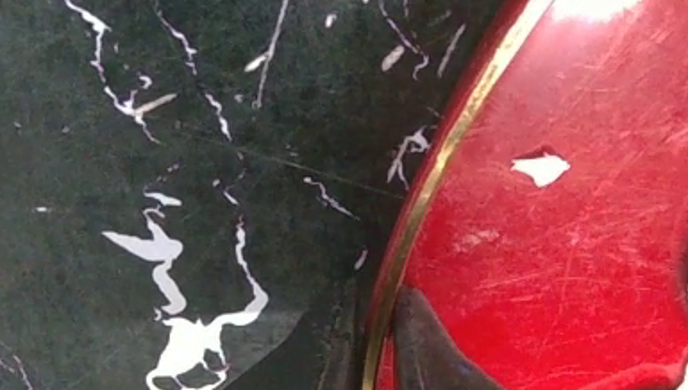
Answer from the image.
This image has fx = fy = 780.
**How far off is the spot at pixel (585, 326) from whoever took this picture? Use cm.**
15.6cm

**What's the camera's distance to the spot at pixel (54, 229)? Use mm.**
138mm

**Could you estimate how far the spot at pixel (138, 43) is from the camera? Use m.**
0.120m

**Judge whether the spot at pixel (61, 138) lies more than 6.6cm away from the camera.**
yes

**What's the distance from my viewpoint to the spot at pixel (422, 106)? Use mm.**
130mm

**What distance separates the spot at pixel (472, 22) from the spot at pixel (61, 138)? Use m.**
0.069m

